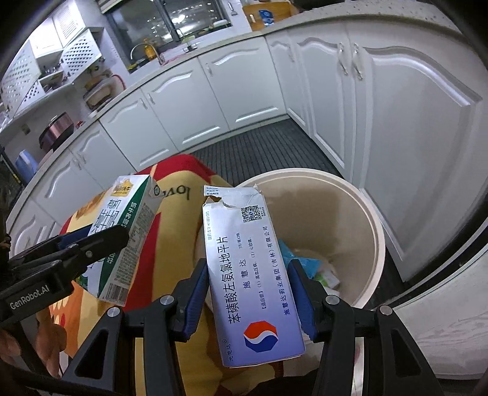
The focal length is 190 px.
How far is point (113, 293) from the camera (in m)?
0.103
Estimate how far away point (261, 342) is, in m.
0.078
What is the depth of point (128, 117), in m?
1.077
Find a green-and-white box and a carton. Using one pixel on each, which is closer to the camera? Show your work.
Green-and-white box: pixel (131, 204), depth ~ 13.7 cm
Carton: pixel (255, 311), depth ~ 8.7 cm
Comparison: 8.7 < 13.7
Answer: carton
